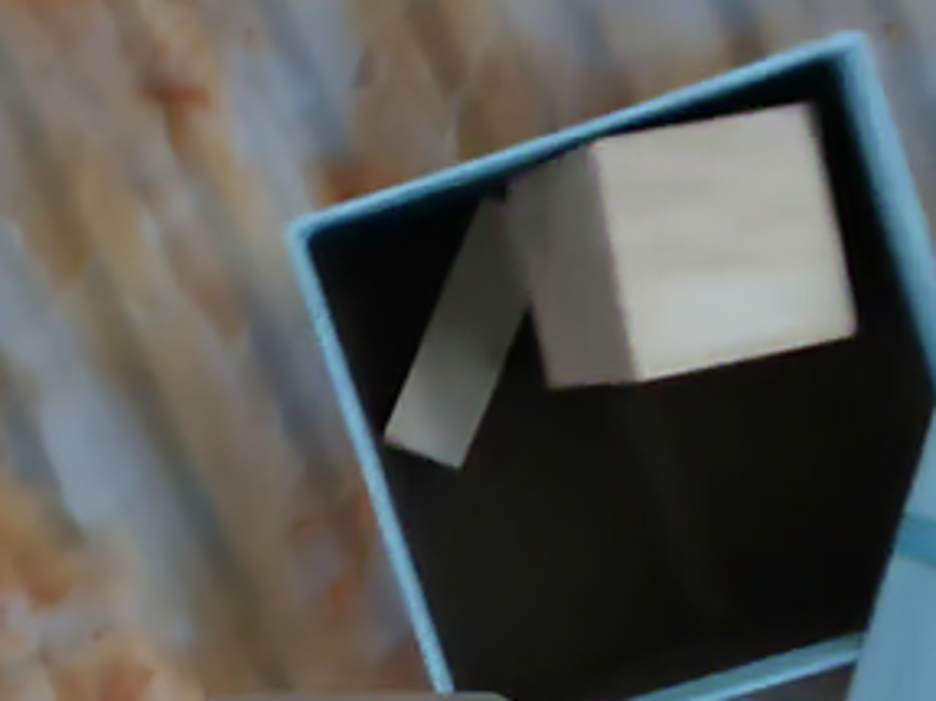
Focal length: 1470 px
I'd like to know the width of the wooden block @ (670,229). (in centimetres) Roughly 8.0 centimetres
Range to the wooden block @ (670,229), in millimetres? Roughly 357 millimetres
